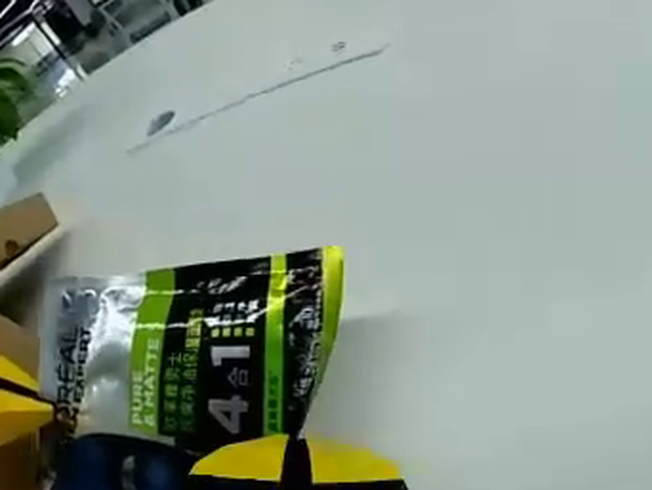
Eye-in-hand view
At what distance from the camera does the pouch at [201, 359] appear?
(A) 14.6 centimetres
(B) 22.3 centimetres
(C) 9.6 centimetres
A
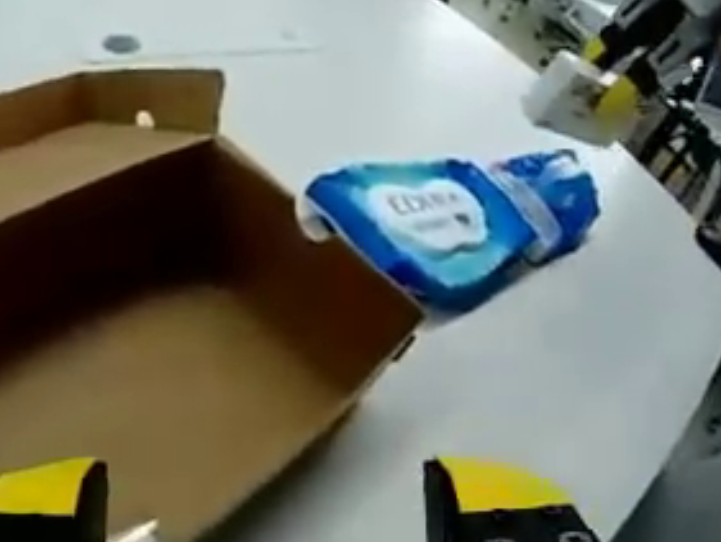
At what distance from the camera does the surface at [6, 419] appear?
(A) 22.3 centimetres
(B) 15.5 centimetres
A
